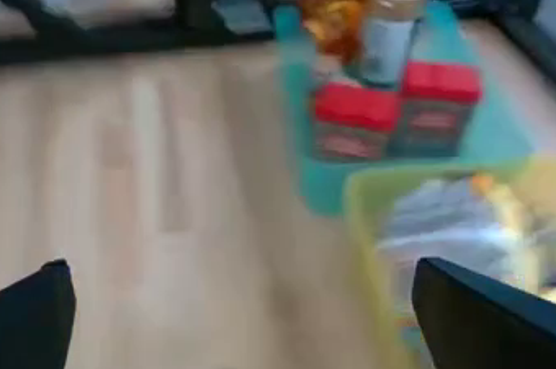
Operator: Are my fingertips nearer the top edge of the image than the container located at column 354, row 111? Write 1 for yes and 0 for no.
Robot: 0.
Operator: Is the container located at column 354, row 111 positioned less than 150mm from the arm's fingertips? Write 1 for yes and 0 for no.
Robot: 0
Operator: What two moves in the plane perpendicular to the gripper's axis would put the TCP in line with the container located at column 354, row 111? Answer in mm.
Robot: Right 107mm; down 29mm.
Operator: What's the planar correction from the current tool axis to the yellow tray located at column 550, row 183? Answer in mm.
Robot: Right 257mm; down 78mm.
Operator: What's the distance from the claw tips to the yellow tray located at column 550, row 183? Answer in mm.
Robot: Around 399mm.
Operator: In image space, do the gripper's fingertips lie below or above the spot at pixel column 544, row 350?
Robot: Above.
